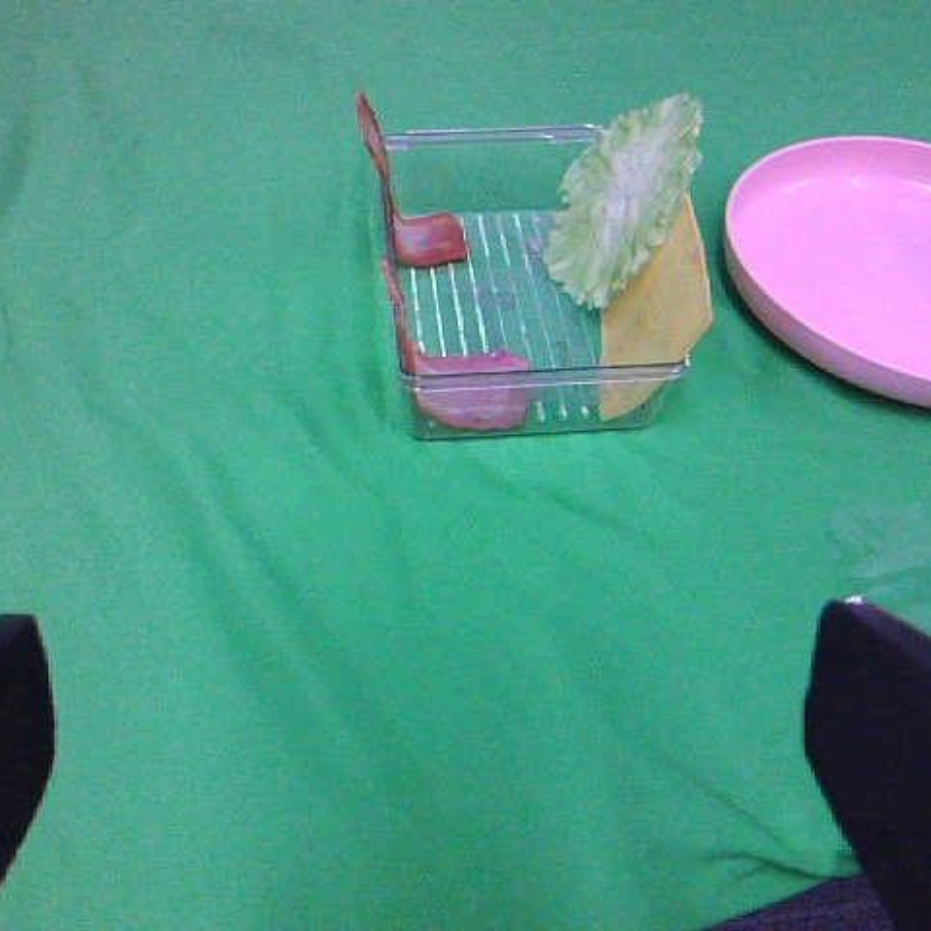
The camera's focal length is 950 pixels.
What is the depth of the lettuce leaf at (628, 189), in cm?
48.1
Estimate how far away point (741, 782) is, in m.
0.361
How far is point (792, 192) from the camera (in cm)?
57.8
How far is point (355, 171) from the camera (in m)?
0.592
